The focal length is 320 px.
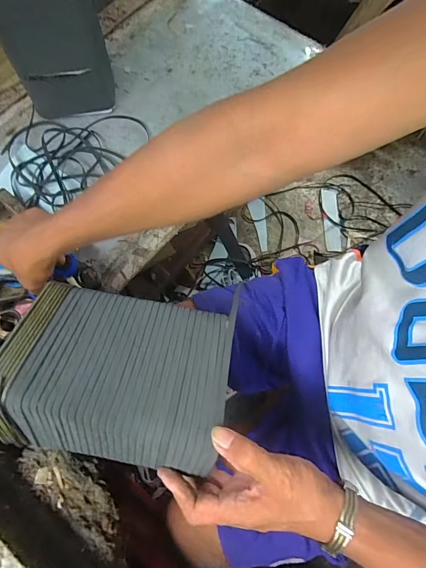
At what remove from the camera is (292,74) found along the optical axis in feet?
0.78

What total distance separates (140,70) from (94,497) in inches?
31.09

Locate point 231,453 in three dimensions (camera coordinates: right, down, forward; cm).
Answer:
(1.4, 13.9, 27.1)

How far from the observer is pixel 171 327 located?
1.175ft

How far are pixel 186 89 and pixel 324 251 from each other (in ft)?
2.29

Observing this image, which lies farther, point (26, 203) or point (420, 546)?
point (26, 203)

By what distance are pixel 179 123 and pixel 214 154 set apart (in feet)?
0.14

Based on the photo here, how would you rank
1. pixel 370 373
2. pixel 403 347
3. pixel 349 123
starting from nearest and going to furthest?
1. pixel 349 123
2. pixel 403 347
3. pixel 370 373

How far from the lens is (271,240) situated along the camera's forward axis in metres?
1.10

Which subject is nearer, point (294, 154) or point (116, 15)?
point (294, 154)

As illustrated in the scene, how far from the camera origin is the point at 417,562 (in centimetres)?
26.9

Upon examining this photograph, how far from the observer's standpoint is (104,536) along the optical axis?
375 millimetres

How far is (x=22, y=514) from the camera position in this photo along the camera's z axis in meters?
0.33

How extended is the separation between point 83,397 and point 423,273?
333 mm

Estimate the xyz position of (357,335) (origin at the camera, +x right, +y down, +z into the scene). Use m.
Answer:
(0.162, 0.057, 0.379)

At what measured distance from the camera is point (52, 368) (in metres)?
0.30

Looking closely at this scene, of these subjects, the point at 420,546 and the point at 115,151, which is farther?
the point at 115,151

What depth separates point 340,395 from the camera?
0.41 meters

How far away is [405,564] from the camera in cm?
26.8

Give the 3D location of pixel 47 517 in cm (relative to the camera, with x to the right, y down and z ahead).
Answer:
(-18.5, 25.9, 35.5)

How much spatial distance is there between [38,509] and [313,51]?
100.1 cm

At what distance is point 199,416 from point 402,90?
0.29 meters

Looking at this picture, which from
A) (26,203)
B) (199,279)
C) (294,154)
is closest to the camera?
(294,154)
